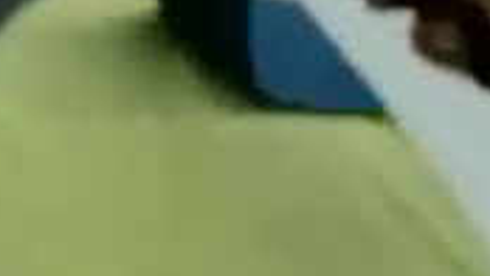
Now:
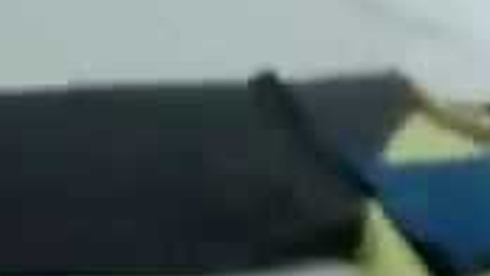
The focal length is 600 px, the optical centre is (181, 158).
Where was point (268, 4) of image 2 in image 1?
out of view
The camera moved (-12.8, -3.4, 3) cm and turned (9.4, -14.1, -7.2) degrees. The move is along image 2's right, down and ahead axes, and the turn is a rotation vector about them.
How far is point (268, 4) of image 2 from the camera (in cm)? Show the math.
In image 1: out of view, so can't triangulate
Depth ≈ 48.1 cm
